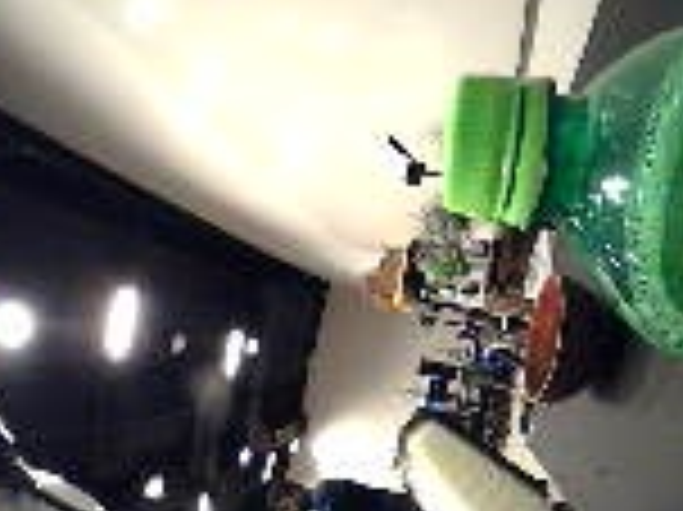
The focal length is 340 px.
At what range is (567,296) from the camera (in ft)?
1.211

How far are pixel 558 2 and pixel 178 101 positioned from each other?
4.722 feet

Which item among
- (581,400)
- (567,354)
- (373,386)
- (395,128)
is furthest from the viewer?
(373,386)

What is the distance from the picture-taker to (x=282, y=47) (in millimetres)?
976

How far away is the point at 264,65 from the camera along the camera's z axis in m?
1.080

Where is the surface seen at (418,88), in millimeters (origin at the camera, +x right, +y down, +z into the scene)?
(235, -532, 1025)

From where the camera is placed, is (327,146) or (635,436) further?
(327,146)

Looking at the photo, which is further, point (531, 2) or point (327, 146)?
point (327, 146)

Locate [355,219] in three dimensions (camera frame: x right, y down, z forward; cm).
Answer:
(9.6, -26.2, 250.7)

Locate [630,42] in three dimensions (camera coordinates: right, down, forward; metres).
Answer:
(0.434, -0.335, 0.372)

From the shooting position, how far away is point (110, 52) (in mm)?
1085

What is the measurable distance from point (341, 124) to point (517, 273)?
105.5cm

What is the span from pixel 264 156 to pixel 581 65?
1488 millimetres

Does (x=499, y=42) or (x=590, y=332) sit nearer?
(x=590, y=332)

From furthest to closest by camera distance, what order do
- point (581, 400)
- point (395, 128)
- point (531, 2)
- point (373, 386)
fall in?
point (373, 386)
point (395, 128)
point (531, 2)
point (581, 400)

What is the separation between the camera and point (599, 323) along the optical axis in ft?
1.192

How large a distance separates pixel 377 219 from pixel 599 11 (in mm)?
1923

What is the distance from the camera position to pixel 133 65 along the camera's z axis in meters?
1.161

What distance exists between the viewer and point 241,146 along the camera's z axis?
173.1 centimetres

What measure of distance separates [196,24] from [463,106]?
1.202m

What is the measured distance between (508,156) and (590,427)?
0.511m

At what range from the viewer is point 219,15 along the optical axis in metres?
0.875

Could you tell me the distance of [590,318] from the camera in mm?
358
